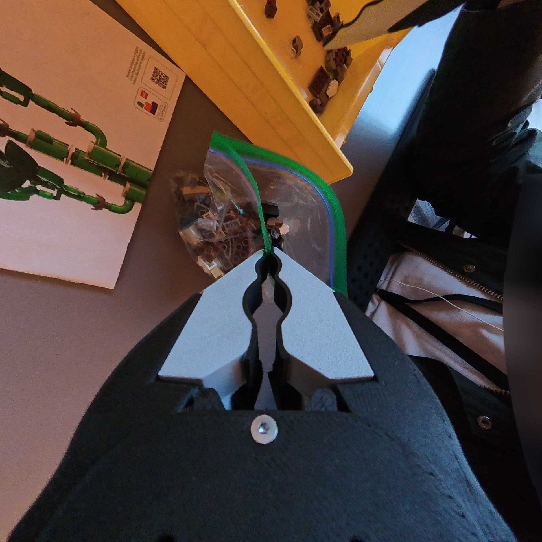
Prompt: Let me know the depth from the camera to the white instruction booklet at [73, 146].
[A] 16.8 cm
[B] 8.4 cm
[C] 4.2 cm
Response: A

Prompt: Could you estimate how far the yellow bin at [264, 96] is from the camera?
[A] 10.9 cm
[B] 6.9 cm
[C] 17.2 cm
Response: C

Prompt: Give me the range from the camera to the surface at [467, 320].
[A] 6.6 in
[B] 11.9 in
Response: B

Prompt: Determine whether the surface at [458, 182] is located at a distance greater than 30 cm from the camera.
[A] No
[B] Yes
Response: B

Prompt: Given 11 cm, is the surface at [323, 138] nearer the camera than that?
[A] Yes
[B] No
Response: B

